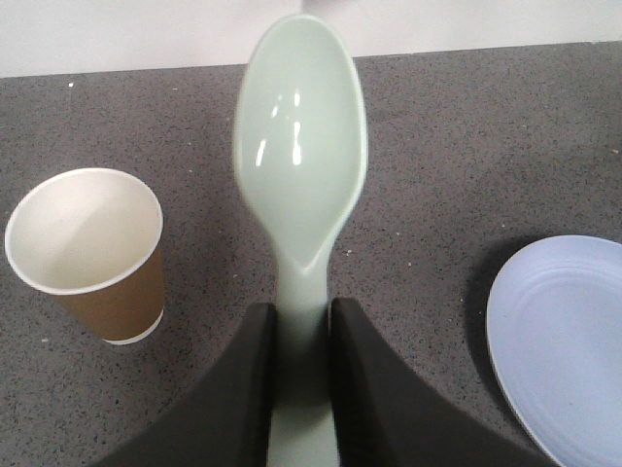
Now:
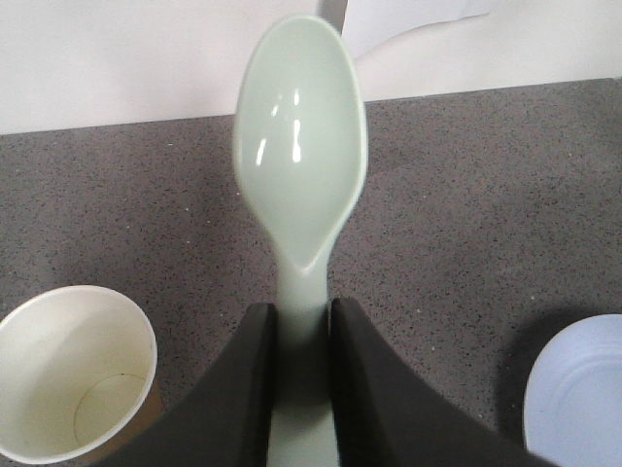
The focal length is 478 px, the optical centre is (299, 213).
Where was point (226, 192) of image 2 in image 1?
[226, 130]
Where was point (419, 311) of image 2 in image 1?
[398, 234]
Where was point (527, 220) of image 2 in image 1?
[502, 161]
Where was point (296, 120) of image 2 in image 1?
moved
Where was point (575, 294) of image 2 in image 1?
[543, 224]
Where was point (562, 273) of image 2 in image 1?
[532, 207]
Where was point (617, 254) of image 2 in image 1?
[585, 192]
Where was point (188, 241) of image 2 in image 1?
[190, 170]
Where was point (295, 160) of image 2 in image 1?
moved
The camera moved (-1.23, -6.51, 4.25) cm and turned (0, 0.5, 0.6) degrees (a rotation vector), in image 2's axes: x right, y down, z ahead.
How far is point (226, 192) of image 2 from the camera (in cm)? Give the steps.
In image 1: (226, 130)
Lens distortion: small
With the camera's turn undone = (226, 130) rotated by (0, -0.5, -0.6) degrees = (221, 131)
Shift in y = 131 - 192 = -61 px
Pixels from centre = 131 - 213 = -82 px
Depth = (focal length * move down - pixels from centre * move ahead) / shift = (478 * (-6.51) - (-82) * 4.25) / (-61) = (-3111.78 - (-348.5)) / (-61) = -2763.28 / (-61) = 45.3 cm
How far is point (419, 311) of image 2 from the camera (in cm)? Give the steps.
In image 1: (398, 234)
Lens distortion: small
With the camera's turn undone = (398, 234) rotated by (0, -0.5, -0.6) degrees = (394, 233)
Shift in y = 233 - 311 = -78 px
Pixels from centre = 233 - 213 = 20 px
Depth = (focal length * move down - pixels from centre * move ahead) / shift = (478 * (-6.51) - 20 * 4.25) / (-78) = (-3111.78 - 85) / (-78) = -3196.78 / (-78) = 41.0 cm
